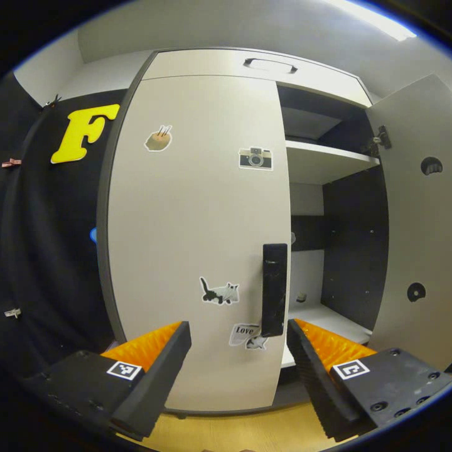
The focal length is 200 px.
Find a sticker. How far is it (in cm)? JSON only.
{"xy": [218, 295], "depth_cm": 25.2}
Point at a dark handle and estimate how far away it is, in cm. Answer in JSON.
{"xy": [274, 255], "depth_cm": 22.7}
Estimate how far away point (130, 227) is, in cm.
23.9
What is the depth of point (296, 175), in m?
0.496
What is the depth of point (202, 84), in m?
0.260
